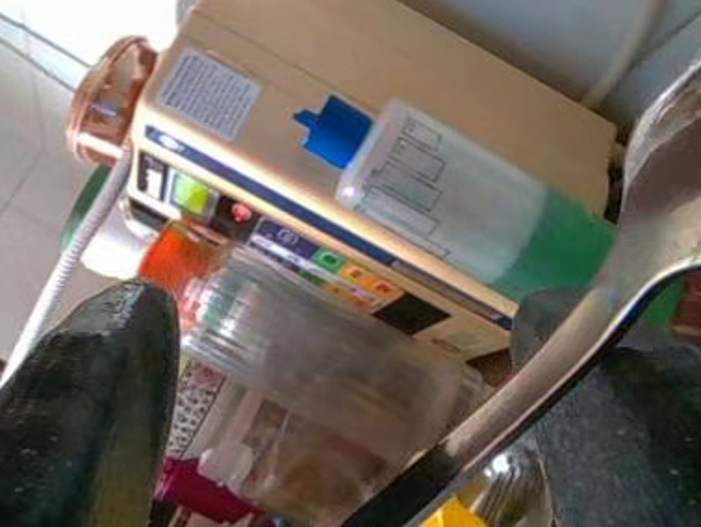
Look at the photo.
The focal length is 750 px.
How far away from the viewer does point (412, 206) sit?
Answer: 14.3 in
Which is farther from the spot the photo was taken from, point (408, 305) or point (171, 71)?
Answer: point (408, 305)
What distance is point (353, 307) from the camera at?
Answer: 20.3 in
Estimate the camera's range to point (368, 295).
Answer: 19.4 in
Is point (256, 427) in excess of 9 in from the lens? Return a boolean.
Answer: true
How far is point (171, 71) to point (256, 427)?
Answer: 10.4 in
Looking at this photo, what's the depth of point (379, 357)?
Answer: 19.9 in
